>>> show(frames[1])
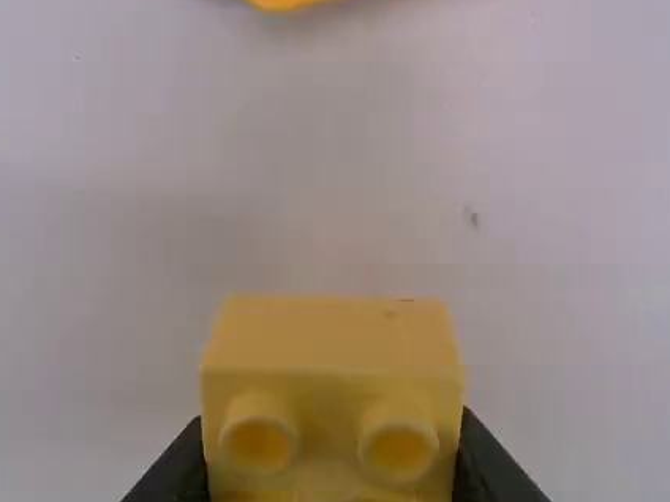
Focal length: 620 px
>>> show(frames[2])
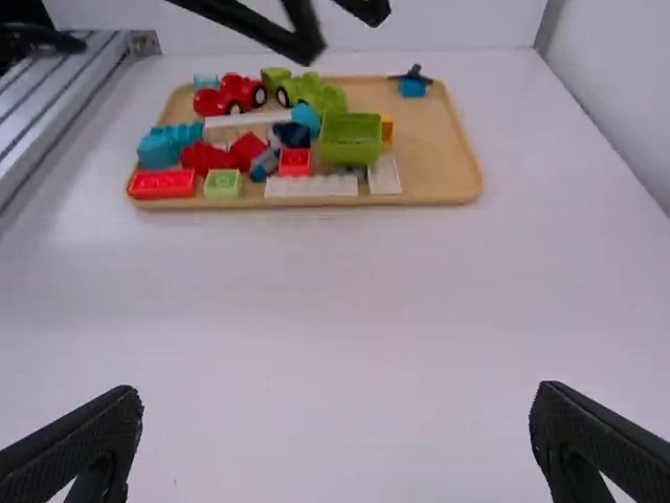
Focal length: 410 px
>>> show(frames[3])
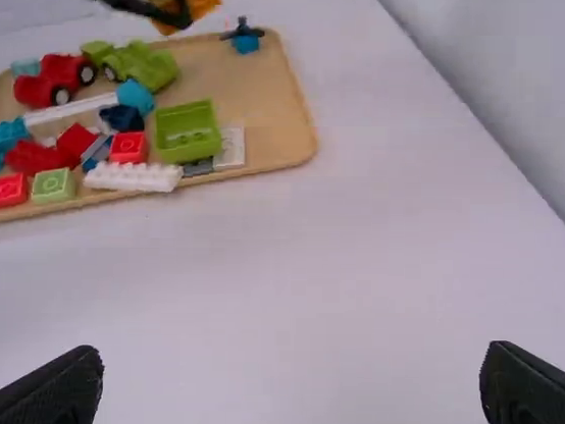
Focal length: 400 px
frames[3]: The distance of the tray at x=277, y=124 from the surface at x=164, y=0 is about 17.1 cm.
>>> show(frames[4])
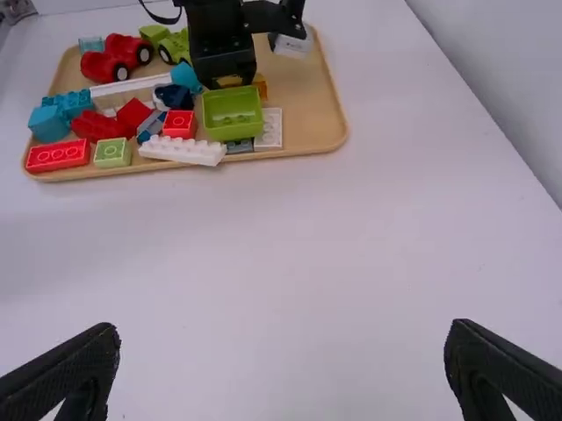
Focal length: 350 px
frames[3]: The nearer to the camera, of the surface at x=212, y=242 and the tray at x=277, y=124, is the surface at x=212, y=242.
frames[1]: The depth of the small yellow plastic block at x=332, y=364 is 7.9 cm.
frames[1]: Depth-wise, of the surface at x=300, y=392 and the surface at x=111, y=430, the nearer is the surface at x=300, y=392.
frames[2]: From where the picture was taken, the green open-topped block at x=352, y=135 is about 46.0 cm away.
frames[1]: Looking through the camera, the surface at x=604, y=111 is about 11.7 cm away.
